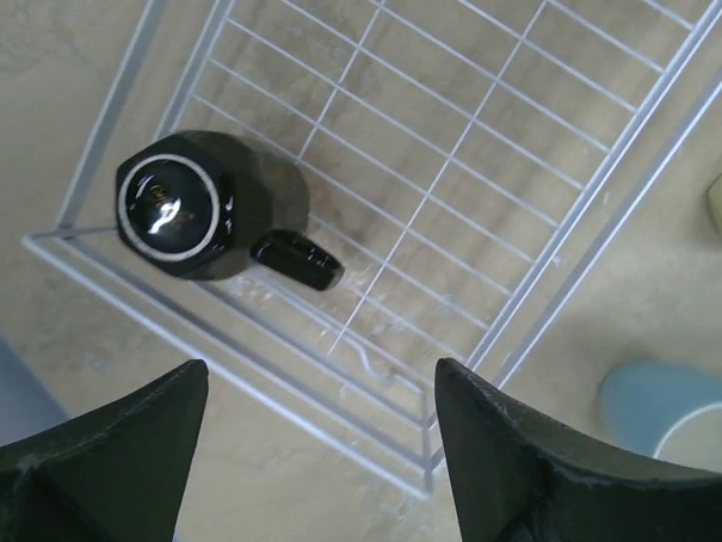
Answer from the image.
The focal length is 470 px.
[request] If a robot sorting these two by position mixed up its rule and ordered them right-to-left instead of left-to-right, which comes first, the light blue cup located at 648,399 or the black mug located at 209,203?
[reply] the light blue cup
[request] Turned a quarter turn clockwise, would the black mug located at 209,203 sit above the light blue cup located at 648,399 in the picture?
[reply] yes
